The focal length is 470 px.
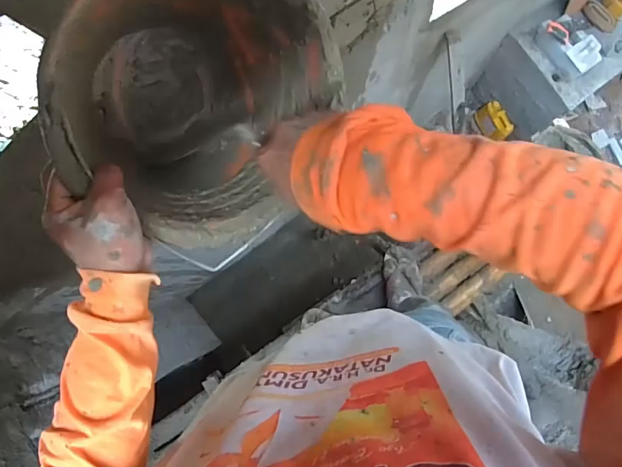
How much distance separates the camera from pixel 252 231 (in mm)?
402

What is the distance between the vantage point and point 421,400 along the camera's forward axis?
0.290 meters

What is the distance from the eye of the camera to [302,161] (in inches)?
11.57

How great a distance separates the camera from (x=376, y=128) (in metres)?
0.277

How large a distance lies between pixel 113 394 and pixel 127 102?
31.0cm

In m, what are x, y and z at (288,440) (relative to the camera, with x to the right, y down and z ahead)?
(-0.011, 0.125, 0.268)

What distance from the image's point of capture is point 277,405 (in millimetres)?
317

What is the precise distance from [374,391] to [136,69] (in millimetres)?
393

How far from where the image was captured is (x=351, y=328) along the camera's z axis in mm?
435

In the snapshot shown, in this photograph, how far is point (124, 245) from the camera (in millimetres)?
310

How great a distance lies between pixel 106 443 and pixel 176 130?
0.342m

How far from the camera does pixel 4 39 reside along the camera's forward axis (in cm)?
44.4

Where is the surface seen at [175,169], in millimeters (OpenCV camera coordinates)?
(-137, -68, 469)

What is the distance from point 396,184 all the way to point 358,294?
41.19 inches

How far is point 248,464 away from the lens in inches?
9.58

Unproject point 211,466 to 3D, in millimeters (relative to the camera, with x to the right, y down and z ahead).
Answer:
(-54, 131, 238)

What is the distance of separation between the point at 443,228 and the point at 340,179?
0.065 metres
